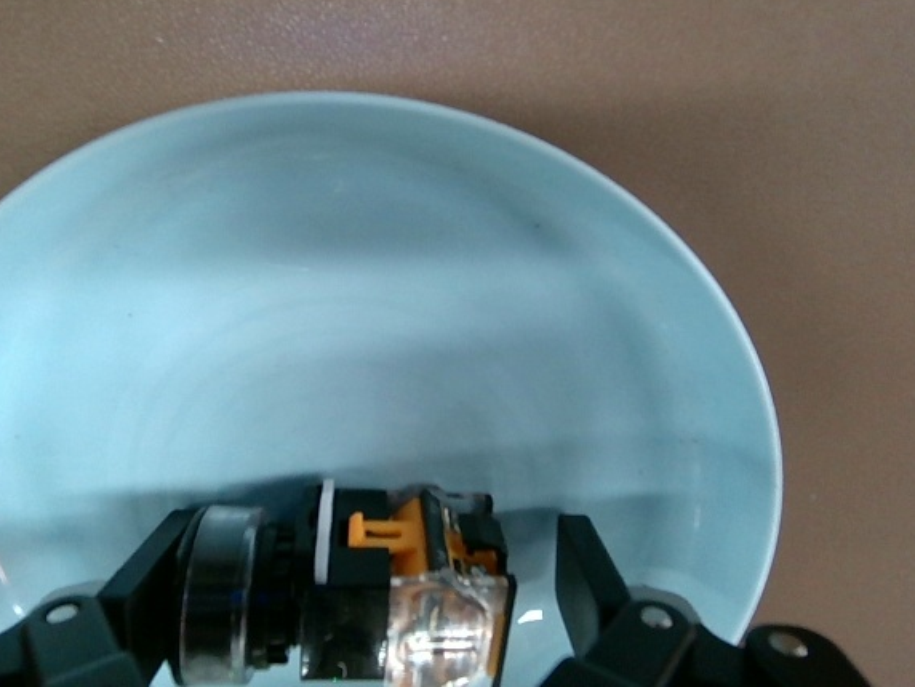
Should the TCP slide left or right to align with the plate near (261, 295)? Left.
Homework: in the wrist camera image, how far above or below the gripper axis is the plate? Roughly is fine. Up by 7cm.
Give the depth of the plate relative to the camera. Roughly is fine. 13cm.
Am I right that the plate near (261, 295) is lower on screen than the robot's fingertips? No.
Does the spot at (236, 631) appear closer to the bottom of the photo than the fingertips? Yes.
